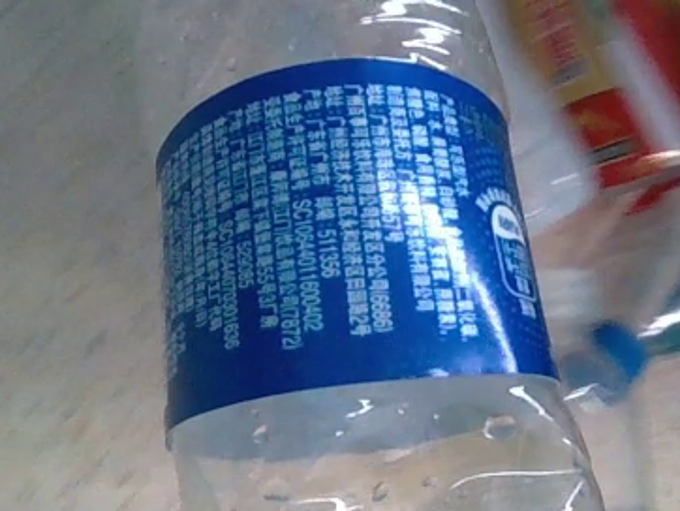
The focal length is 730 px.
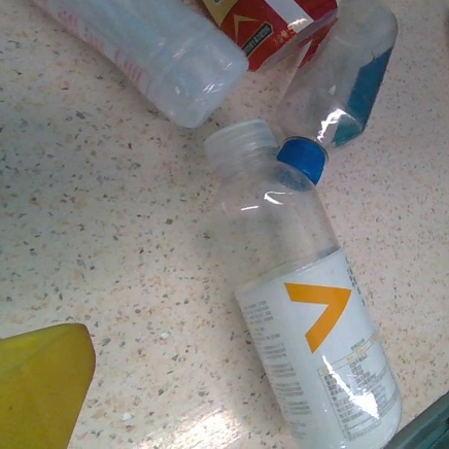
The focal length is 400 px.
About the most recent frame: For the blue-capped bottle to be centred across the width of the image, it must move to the left.
